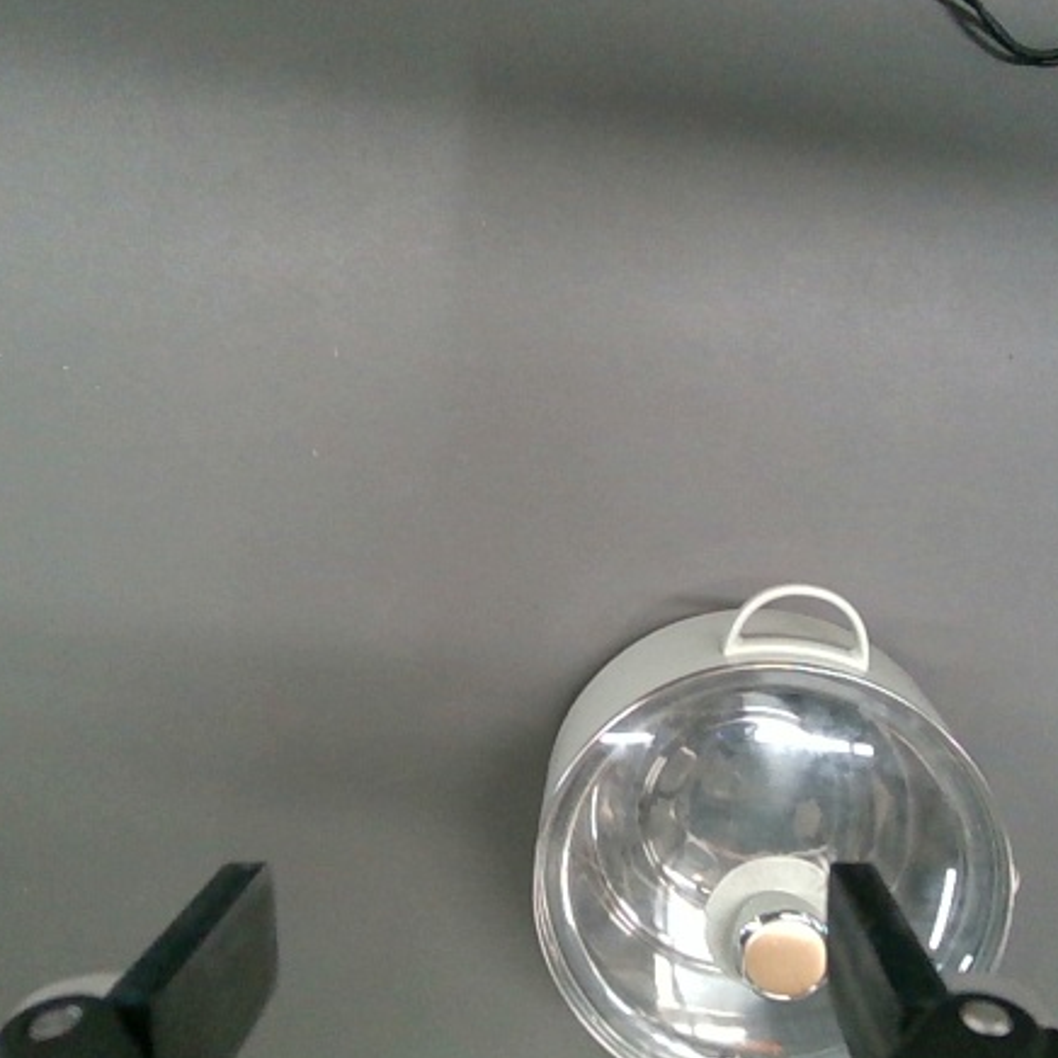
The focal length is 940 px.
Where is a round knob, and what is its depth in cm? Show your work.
Pixel: (782, 957)
Edges: (783, 916), (783, 998)
Size in pixels = 998 - 916 = 82 px
Actual size ≈ 3.6 cm
Depth = focal length * actual size / size in pixels = 940 * 3.6 / 82 = 41.3 cm
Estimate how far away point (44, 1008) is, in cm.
10.8
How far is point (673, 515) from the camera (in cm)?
57.5
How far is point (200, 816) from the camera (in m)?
0.617
